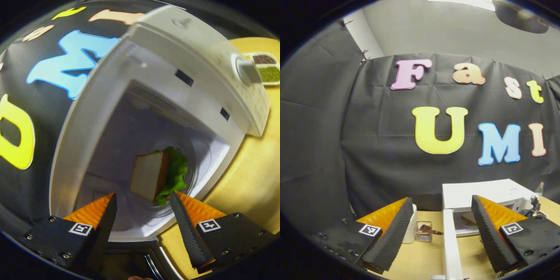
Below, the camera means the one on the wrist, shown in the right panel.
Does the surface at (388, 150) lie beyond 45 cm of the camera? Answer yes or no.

yes

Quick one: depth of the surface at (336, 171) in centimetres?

60.9

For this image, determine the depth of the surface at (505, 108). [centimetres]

73.6

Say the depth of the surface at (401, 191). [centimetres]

71.2

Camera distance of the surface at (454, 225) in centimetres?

49.3

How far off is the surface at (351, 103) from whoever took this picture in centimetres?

76.0

